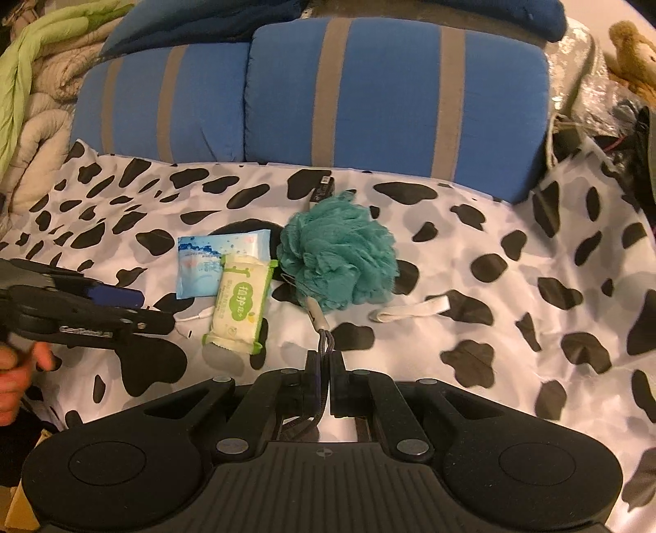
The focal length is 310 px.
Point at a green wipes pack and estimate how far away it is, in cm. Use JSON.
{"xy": [247, 276], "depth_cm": 32.5}
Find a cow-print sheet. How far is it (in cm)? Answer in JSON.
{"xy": [547, 330], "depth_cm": 29.9}
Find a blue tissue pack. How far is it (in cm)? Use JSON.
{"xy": [199, 254], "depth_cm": 35.6}
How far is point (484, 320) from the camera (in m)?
0.313
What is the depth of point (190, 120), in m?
0.563
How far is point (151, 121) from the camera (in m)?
0.572
